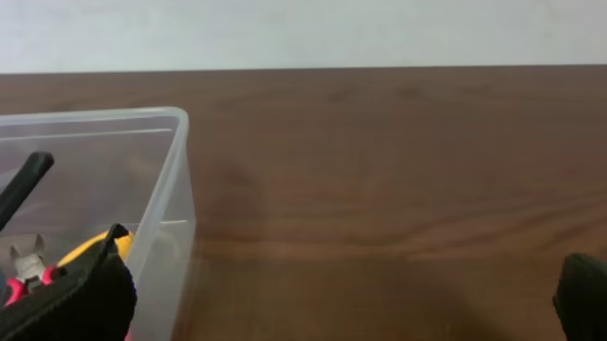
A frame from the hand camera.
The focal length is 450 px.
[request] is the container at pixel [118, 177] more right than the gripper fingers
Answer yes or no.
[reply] No
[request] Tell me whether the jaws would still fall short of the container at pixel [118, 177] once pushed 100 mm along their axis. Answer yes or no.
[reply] Yes
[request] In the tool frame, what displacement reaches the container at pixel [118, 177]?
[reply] Left 169 mm, down 101 mm and forward 214 mm
